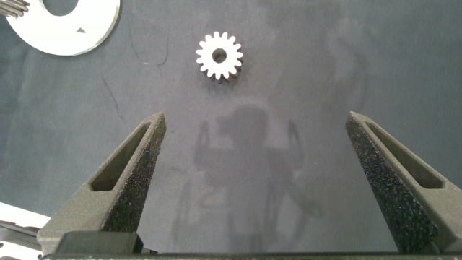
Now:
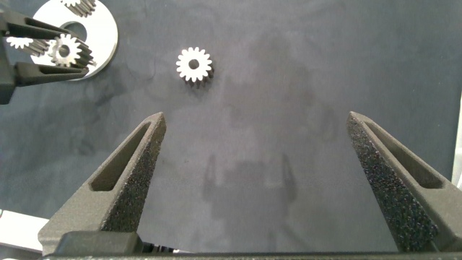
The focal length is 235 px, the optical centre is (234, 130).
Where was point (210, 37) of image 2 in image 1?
[242, 14]
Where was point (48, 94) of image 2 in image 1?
[32, 69]
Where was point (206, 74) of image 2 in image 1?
[233, 71]
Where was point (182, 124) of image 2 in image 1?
[197, 126]
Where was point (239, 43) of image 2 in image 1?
[279, 28]
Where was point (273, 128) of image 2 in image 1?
[307, 143]
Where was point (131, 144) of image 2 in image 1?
on the gripper
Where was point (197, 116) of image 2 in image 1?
[216, 118]
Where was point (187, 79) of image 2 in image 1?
[209, 74]
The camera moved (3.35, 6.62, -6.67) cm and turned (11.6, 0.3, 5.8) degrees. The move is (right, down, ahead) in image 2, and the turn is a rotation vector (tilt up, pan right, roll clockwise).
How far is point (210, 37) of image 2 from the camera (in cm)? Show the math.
Match in image 1: (242, 14)
Lens distortion: small
Corrected for the turn = (242, 14) rotated by (-11.6, -0.3, -5.8) degrees = (232, 68)
Shift in y = 68 - 37 = 31 px
Pixels from centre = 68 - 130 = -62 px
Depth = (focal length * move down - pixels from centre * move ahead) / shift = (235 * 6.62 - (-62) * (-6.67)) / 31 = (1555.7 - 413.54) / 31 = 1142.16 / 31 = 36.8 cm
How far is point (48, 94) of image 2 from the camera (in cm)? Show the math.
Match in image 1: (32, 69)
Lens distortion: small
Corrected for the turn = (32, 69) rotated by (-11.6, -0.3, -5.8) degrees = (32, 138)
Shift in y = 138 - 94 = 44 px
Pixels from centre = 138 - 130 = 8 px
Depth = (focal length * move down - pixels from centre * move ahead) / shift = (235 * 6.62 - 8 * (-6.67)) / 44 = (1555.7 - (-53.36)) / 44 = 1609.06 / 44 = 36.6 cm
